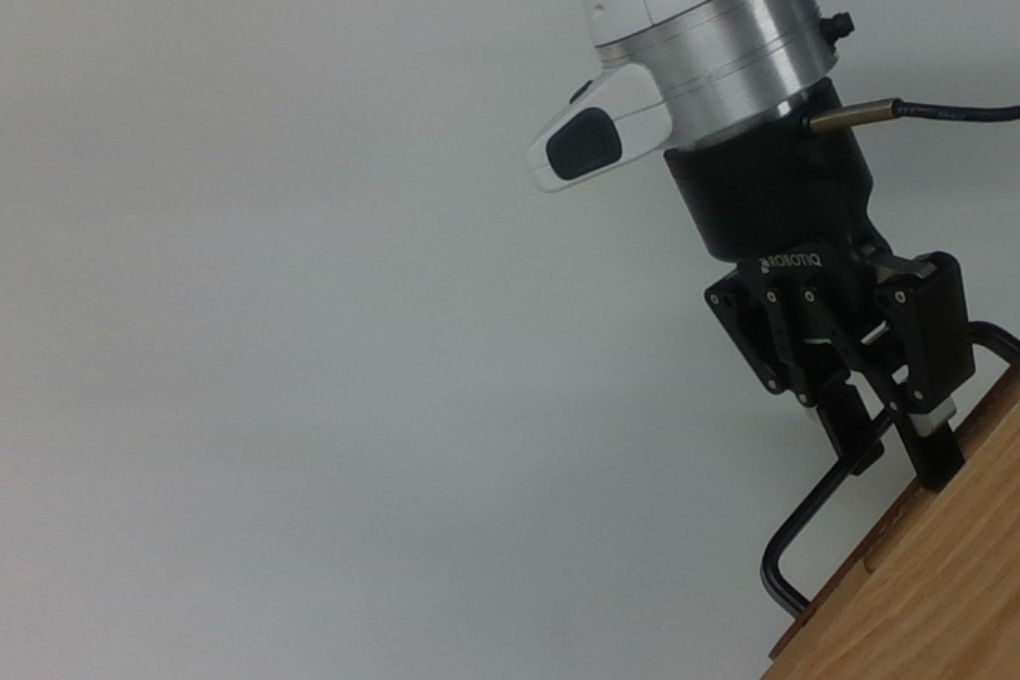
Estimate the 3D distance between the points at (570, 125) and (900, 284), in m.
0.142
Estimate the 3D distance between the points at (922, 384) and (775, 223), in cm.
8.6
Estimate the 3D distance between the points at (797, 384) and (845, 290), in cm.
7.5
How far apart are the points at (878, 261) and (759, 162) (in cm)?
6.3
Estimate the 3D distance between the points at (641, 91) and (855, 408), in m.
0.189
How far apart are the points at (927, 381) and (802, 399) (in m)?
0.086
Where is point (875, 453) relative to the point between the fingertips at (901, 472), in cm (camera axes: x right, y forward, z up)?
-0.8, 2.2, 0.6
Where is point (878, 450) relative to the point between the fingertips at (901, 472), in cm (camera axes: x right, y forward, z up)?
-0.6, 2.3, 0.8
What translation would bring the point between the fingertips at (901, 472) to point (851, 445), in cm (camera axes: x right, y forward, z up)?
-2.0, 1.5, 1.0
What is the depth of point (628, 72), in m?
0.505
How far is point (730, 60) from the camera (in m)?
0.493
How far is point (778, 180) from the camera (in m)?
0.512
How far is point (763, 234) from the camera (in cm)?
52.1
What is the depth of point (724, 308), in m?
0.610
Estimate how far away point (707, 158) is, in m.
0.525
